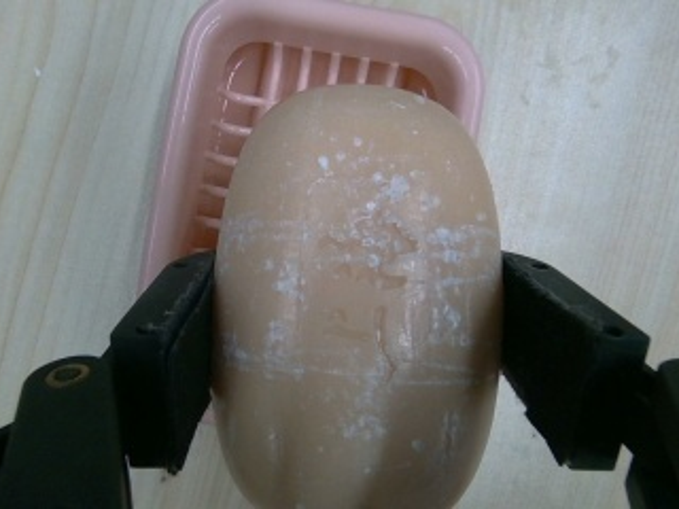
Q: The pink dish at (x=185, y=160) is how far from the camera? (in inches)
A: 5.2
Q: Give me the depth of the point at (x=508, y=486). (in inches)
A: 6.4
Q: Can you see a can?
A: no
